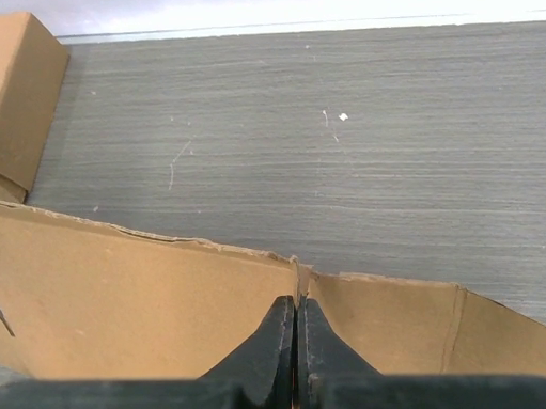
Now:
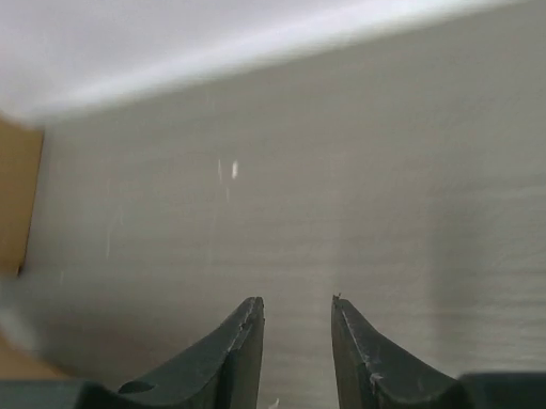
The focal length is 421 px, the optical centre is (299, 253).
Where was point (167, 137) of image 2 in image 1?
[254, 77]
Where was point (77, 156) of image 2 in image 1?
[122, 83]
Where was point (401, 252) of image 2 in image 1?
[523, 193]
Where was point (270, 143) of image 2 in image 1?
[384, 95]
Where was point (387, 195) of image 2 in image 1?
[507, 148]
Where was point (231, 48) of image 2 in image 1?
[333, 9]
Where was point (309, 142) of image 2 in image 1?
[426, 98]
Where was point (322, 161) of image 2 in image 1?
[440, 115]
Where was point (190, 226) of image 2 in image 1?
[289, 162]
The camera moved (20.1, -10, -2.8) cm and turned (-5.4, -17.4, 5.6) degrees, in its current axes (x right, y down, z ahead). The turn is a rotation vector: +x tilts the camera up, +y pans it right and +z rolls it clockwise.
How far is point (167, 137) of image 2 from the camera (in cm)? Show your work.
Match in image 1: (254, 77)
Lens distortion: small
With the camera's turn undone = (254, 77) rotated by (5.4, 17.4, -5.6) degrees = (364, 26)
Disparity in x = 364 - 167 = 197 px
Pixels from centre = 364 - 299 = 65 px
Depth = (focal length * move right - pixels from centre * move ahead) / disparity = (421 * 20.1 - 65 * (-2.8)) / 197 = (8462.1 - (-182)) / 197 = 8644.1 / 197 = 43.9 cm
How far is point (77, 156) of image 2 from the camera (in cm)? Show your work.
Match in image 1: (122, 83)
Lens distortion: small
With the camera's turn undone = (122, 83) rotated by (5.4, 17.4, -5.6) degrees = (239, 63)
Disparity in x = 239 - 77 = 162 px
Pixels from centre = 239 - 299 = -60 px
Depth = (focal length * move right - pixels from centre * move ahead) / disparity = (421 * 20.1 - (-60) * (-2.8)) / 162 = (8462.1 - 168) / 162 = 8294.1 / 162 = 51.2 cm
